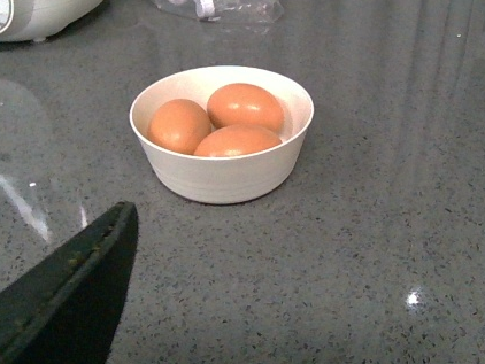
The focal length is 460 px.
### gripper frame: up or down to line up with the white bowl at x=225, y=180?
down

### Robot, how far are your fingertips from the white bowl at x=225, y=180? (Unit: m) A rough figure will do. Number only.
0.16

